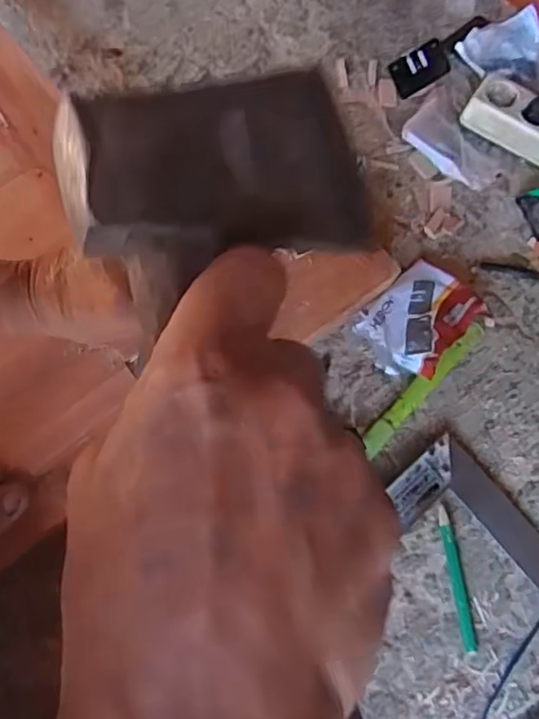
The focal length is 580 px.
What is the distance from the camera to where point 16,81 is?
564 mm

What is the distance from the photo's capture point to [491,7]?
78.5cm

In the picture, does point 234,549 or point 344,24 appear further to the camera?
point 344,24

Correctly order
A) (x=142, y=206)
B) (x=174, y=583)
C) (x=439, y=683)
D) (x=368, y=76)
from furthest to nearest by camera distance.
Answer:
(x=368, y=76) → (x=439, y=683) → (x=142, y=206) → (x=174, y=583)

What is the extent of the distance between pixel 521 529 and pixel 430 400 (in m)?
0.15

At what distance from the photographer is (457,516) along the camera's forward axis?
22.89 inches

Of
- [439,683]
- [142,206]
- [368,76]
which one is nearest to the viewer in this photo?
[142,206]

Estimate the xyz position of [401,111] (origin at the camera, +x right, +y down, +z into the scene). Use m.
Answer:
(0.159, -0.305, 0.722)

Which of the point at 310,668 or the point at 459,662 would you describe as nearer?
the point at 310,668

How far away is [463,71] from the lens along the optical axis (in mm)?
743

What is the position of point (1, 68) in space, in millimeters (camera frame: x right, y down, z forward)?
(-271, -294, 560)

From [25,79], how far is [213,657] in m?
0.60

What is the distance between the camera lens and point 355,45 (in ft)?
2.45

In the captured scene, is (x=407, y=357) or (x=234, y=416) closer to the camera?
(x=234, y=416)

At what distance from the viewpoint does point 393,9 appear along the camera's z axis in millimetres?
771

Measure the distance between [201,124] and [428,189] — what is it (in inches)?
21.22

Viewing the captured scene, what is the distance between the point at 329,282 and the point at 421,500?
0.736 ft

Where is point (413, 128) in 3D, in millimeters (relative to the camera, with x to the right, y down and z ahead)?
(165, -270, 689)

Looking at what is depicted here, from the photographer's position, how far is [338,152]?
0.23m

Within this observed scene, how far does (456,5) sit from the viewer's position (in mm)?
782

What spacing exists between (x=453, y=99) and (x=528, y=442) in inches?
16.11

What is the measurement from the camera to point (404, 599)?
559 millimetres

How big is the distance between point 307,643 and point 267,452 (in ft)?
0.15
